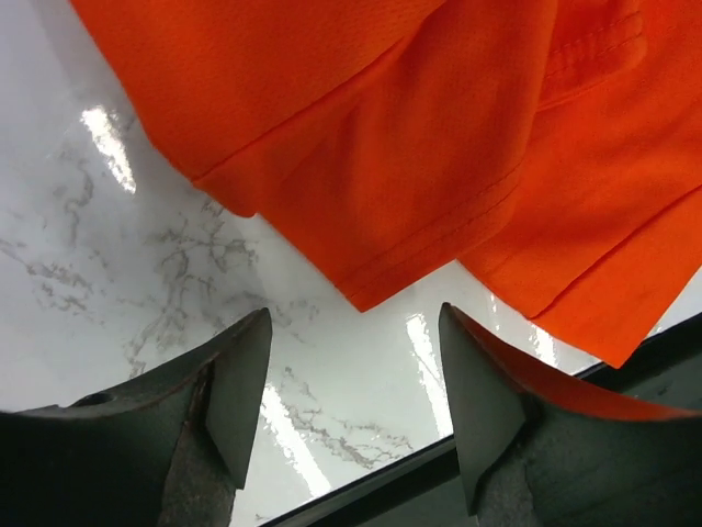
Question: Give me the depth of the point at 441,202.
A. 39.1 inches
B. 20.0 inches
C. 5.2 inches
D. 10.2 inches
Answer: C.

Question: Camera distance of the point at 154,443?
A. 2.6 inches
B. 1.8 inches
C. 5.8 inches
D. 3.9 inches
Answer: A.

Question: Of the point at 182,249 and the point at 275,169, which one is farther from the camera?
A. the point at 275,169
B. the point at 182,249
Answer: B.

Question: Quick check: how far is the point at 482,250 from the orange t-shirt @ 384,132?
A. 3.6 inches
B. 2.3 inches
Answer: B.

Question: How much farther than the point at 474,231 is the point at 482,250 from the camera in inches?
Answer: 0.9 inches

Question: Tell me the distance from the viewpoint to the orange t-shirt @ 384,132.
A. 4.9 inches
B. 1.9 inches
C. 1.2 inches
D. 3.1 inches
Answer: A.

Question: Depth of the point at 126,318 from the viewer?
A. 5.4 inches
B. 2.7 inches
Answer: A.

